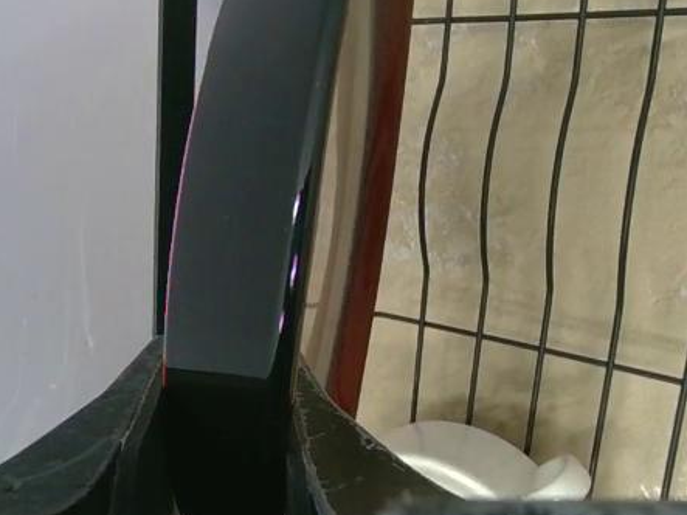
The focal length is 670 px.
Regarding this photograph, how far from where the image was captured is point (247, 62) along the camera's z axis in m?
0.10

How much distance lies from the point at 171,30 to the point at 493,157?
0.16 m

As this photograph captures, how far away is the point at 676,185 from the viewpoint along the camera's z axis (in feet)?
0.88

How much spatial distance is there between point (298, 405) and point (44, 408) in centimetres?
21.4

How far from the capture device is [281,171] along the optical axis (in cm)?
9.6

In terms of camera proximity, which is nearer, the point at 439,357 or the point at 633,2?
the point at 633,2

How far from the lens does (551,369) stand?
0.995 ft

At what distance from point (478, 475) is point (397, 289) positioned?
100 mm

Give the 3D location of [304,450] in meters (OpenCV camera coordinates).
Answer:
(-0.005, 0.025, 0.086)

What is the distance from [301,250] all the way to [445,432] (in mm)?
228

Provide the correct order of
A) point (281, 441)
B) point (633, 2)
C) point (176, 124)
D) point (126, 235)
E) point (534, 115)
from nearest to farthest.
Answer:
point (281, 441) → point (176, 124) → point (633, 2) → point (534, 115) → point (126, 235)

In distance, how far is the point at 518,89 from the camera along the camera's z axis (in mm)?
293

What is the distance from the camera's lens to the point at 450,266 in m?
0.32

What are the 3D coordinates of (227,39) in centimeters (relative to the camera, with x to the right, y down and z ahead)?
(-1.9, -3.5, 10.6)

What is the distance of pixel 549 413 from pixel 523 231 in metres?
0.08

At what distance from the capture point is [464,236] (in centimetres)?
31.5

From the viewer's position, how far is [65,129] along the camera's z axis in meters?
0.29

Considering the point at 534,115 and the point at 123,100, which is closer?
the point at 534,115

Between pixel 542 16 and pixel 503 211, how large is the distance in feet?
0.27

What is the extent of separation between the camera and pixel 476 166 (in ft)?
1.00

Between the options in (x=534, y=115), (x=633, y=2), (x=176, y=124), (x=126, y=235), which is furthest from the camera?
(x=126, y=235)

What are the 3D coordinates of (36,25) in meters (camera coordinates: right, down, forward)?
(-0.138, -0.104, 0.283)

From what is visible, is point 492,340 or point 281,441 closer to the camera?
point 281,441
